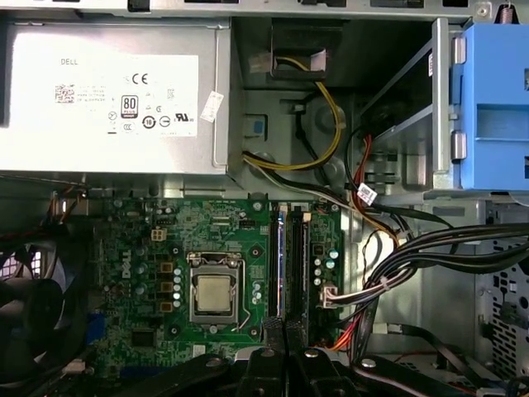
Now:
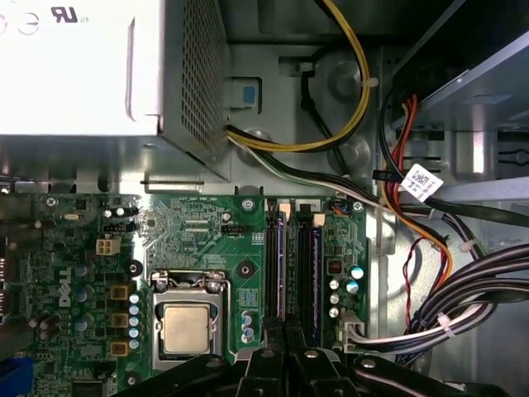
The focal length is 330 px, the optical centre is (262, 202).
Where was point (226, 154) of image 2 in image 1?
[243, 170]
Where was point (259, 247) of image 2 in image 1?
[265, 236]
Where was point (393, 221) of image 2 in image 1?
[360, 218]
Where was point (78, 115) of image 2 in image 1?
[188, 164]
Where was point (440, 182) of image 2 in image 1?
[375, 194]
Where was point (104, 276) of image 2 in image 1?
[154, 256]
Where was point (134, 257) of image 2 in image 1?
[176, 243]
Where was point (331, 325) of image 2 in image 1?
[315, 291]
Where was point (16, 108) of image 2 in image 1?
[158, 161]
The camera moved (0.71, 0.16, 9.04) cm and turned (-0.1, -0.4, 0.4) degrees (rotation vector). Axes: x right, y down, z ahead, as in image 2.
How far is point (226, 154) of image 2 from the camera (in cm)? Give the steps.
Same point in image 1: (243, 170)
Lens distortion: small
Corrected for the turn = (243, 170) rotated by (0.1, 0.4, -0.4) degrees = (245, 170)
Disparity in x = 245 - 226 = 19 px
Pixels from centre = 245 - 262 = -17 px
Depth = (focal length * move right - pixels from centre * move ahead) / disparity = (330 * 0.71 - (-17) * 9.04) / 19 = (234.3 - (-153.68)) / 19 = 387.98 / 19 = 20.4 cm
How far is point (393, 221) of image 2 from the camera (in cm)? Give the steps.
Same point in image 1: (360, 218)
Lens distortion: small
Corrected for the turn = (360, 218) rotated by (0.1, 0.4, -0.4) degrees = (363, 217)
Disparity in x = 363 - 393 = -30 px
Pixels from centre = 363 - 262 = 101 px
Depth = (focal length * move right - pixels from centre * move ahead) / disparity = (330 * 0.71 - 101 * 9.04) / (-30) = (234.3 - 913.04) / (-30) = -678.74 / (-30) = 22.6 cm
